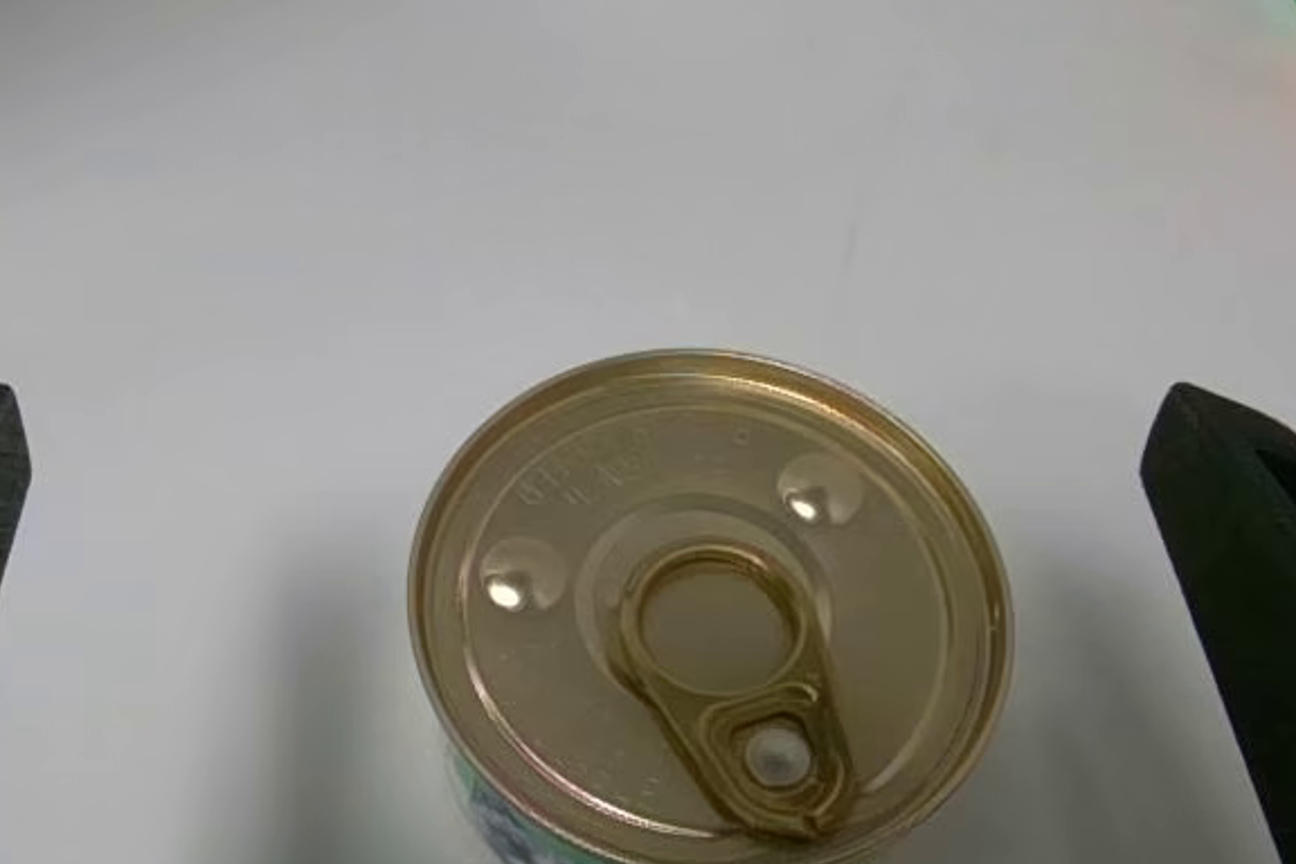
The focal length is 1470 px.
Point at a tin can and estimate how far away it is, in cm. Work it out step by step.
Pixel: (707, 568)
Opposite edges: (444, 721), (992, 546)
Size in pixels = √((992 - 444)² + (721 - 546)²) = 575 px
Physical size ≈ 6.8 cm
Distance from the camera = focal length × physical size / size in pixels = 1470 × 6.8 / 575 = 17.4 cm
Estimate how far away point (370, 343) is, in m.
0.24
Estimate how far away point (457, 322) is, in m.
0.24
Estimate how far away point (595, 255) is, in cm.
24.8
